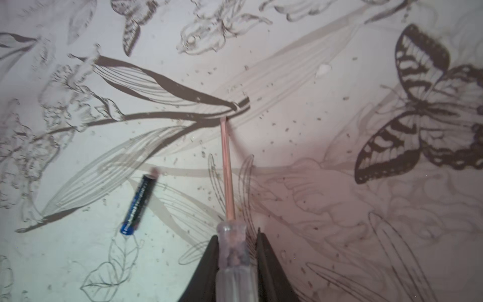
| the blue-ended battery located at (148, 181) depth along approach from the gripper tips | 4.3 centimetres |
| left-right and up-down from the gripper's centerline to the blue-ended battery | 6.5 centimetres to the left, then 0.8 centimetres up |
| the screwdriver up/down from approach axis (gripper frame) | 0.4 centimetres down |
